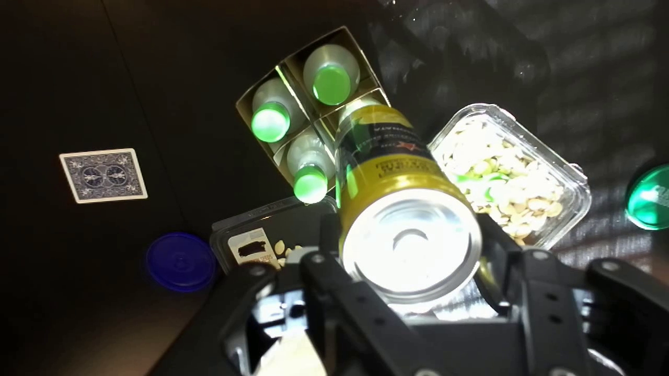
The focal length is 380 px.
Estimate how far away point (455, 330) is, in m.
0.093
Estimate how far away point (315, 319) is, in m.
0.115
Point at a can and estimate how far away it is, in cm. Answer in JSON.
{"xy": [410, 241], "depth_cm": 15.5}
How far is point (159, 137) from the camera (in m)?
0.449
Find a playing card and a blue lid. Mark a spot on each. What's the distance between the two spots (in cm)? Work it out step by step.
Playing card: at (103, 173), depth ≈ 46.7 cm
Blue lid: at (180, 257), depth ≈ 50.6 cm
Difference in the image plane ≈ 13.4 cm
Depth difference = 50.6 − 46.7 = 3.9 cm
Distance = √(difference in the image plane² + depth difference²) = √(13.4² + 3.9²) = 14.0 cm
